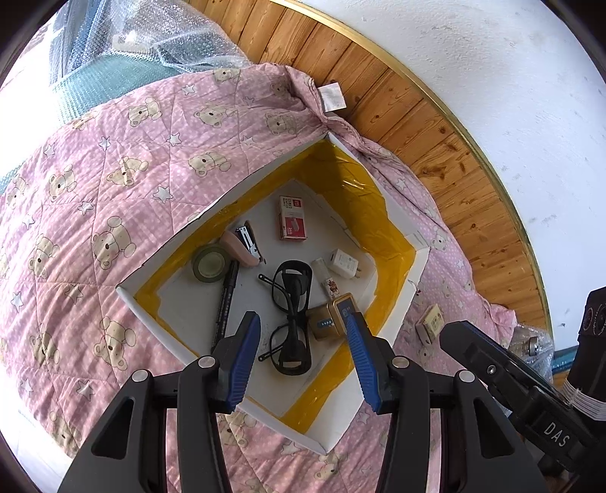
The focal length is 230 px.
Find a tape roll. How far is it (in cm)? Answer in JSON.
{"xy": [211, 259], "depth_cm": 26.1}
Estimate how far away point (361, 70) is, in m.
0.35
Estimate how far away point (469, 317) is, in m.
0.51
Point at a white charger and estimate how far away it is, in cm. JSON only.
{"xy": [344, 264], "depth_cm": 35.1}
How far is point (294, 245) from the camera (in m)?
0.34
